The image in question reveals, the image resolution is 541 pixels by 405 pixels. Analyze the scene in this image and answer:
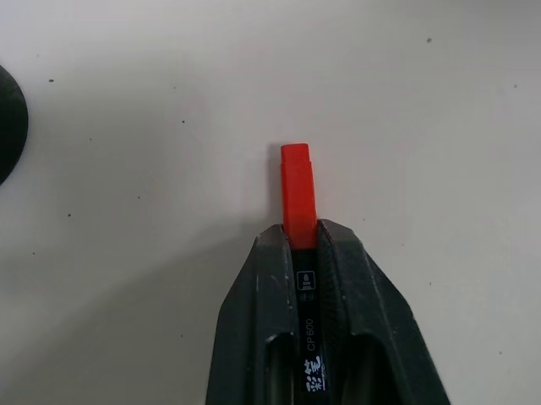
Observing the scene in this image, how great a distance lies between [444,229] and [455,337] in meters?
0.03

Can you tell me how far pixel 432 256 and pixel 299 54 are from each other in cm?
8.4

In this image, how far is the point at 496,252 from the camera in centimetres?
10.5

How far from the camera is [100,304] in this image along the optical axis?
0.10 m

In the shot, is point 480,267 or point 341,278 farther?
point 480,267

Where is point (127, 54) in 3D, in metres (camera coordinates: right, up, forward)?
(-0.053, 0.056, 0.122)

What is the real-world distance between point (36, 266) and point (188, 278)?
49 millimetres

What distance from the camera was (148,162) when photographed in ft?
0.37

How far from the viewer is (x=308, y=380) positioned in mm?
80

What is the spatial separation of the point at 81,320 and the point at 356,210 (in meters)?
0.09

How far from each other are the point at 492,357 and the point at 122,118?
0.462 ft

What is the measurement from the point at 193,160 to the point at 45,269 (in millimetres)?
58

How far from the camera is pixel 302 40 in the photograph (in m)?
0.12

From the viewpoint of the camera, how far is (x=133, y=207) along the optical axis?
0.355ft

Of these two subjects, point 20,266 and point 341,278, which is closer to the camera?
point 341,278

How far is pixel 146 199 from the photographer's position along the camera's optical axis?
0.11 metres

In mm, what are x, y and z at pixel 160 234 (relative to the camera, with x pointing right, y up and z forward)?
(-35, -10, 106)

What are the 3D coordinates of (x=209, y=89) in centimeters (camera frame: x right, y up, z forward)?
(-2.2, 4.1, 11.9)

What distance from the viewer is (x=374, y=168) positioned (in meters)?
0.11

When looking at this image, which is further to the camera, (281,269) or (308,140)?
(308,140)

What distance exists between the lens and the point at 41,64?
0.12 m
